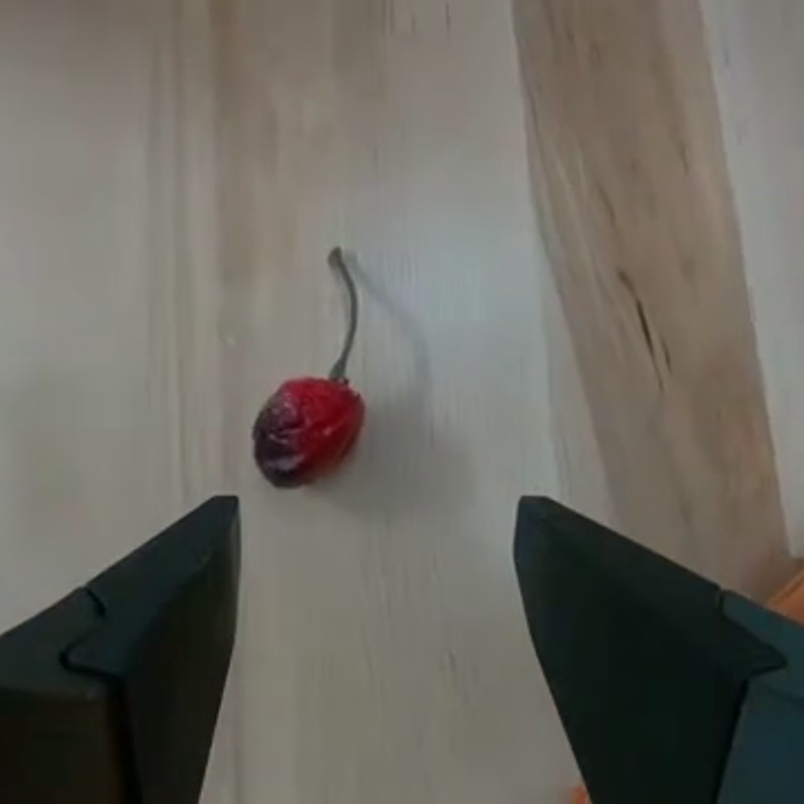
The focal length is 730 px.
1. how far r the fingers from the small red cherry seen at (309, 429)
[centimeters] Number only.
3.2
